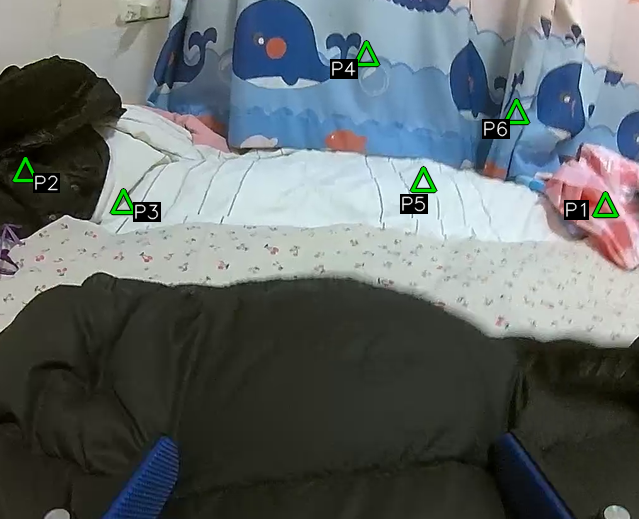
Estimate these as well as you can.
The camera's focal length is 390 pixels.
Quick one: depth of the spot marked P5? approximately 0.850 m
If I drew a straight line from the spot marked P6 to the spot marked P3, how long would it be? approximately 1.010 m
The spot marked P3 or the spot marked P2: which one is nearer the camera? the spot marked P2
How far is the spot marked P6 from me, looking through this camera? approximately 0.947 m
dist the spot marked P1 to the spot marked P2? approximately 1.145 m
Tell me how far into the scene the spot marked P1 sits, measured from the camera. approximately 0.694 m
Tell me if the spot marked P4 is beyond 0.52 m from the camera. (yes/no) yes
